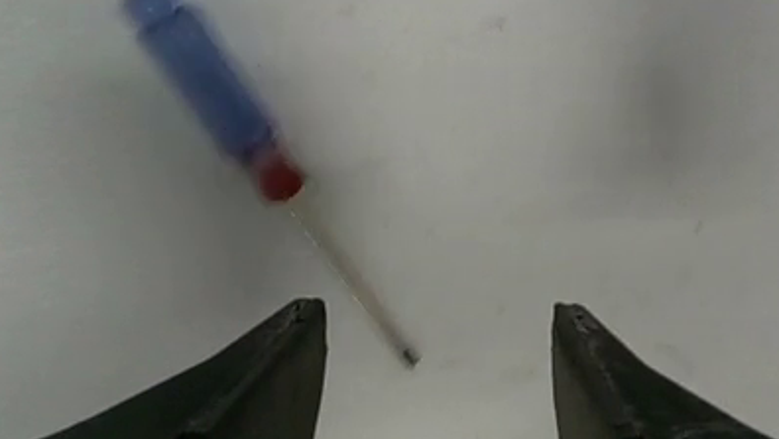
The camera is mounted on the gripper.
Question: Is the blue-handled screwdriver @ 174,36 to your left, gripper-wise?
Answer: Yep

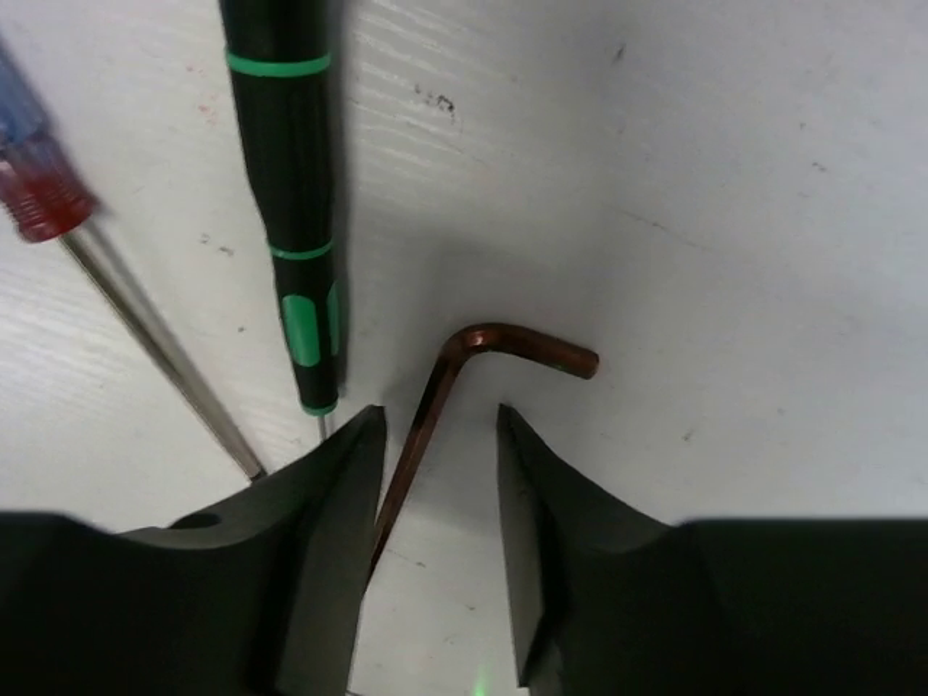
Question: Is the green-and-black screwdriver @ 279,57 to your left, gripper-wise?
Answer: Yep

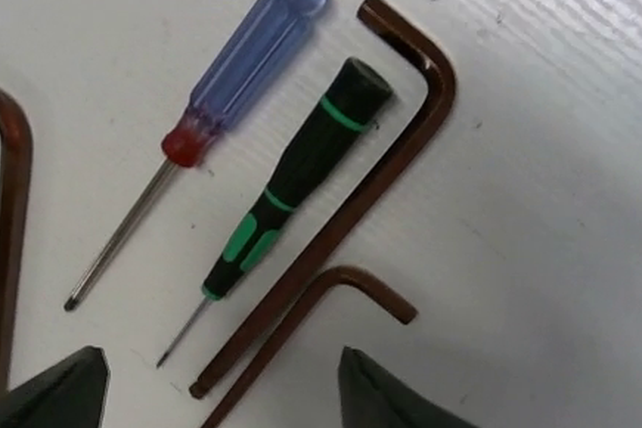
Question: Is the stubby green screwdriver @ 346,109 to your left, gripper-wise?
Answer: Nope

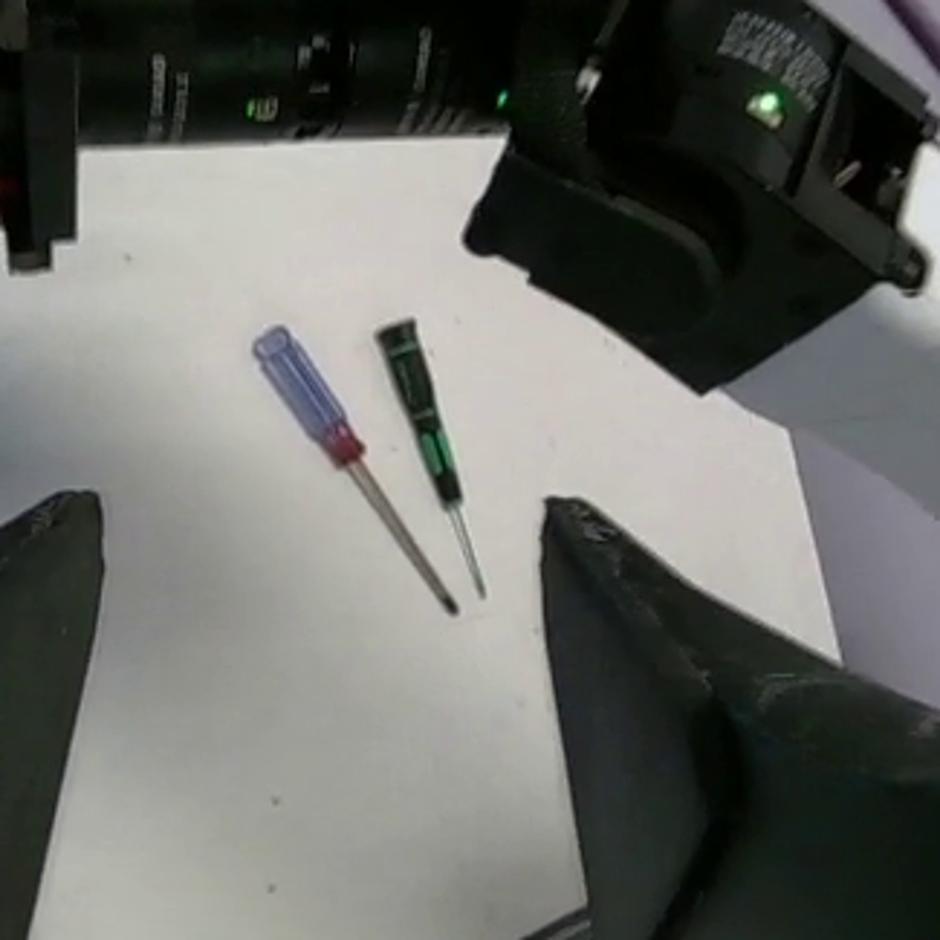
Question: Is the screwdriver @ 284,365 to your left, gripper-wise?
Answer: Yep

